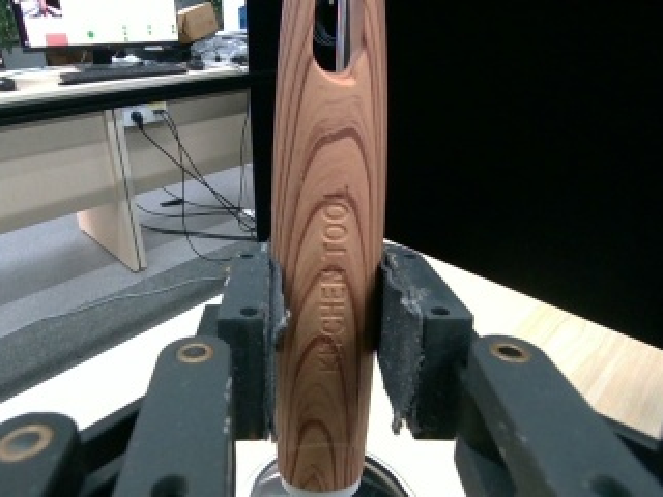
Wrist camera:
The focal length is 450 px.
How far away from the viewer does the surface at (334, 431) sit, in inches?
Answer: Maybe 4.4 inches.
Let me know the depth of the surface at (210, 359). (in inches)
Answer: It's about 2.7 inches away.
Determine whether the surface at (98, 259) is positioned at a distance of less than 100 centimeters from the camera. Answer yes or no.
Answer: No
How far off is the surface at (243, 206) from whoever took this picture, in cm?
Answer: It's about 242.4 centimeters away.
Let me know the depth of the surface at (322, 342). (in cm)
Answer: It's roughly 10.1 centimeters from the lens.
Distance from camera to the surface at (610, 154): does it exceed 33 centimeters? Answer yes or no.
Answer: Yes
